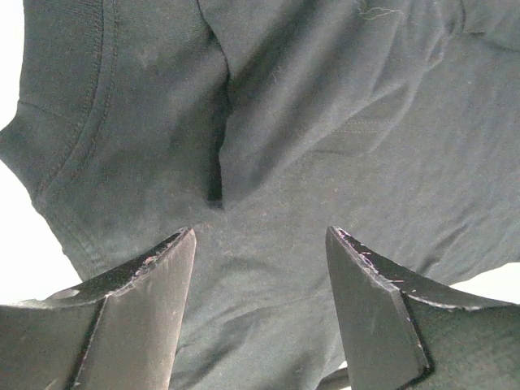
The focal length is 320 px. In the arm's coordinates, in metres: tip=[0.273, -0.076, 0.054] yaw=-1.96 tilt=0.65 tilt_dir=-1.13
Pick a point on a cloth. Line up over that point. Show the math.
Cloth: at (257, 125)
Going straight down, the gripper lands at: (224, 199)
Error right in the picture ≈ 0.019 m
Error up in the picture ≈ 0.041 m
Picture right, in the arm's axes = (cos(yaw), sin(yaw)) = (cos(-1.96), sin(-1.96)) = (-0.379, -0.925)
Picture up, in the arm's axes = (-sin(yaw), cos(yaw)) = (0.925, -0.379)
Move = error right · picture right + error up · picture up = 0.019 · (-0.379, -0.925) + 0.041 · (0.925, -0.379) = (0.031, -0.033) m
New position = tip + move = (0.273, -0.076) + (0.031, -0.033) = (0.304, -0.109) m
Distance to move = √(0.031² + (-0.033)²) = 0.045 m
Lined up already (within 0.02 m)? 0.045 ≥ 0.02, so no
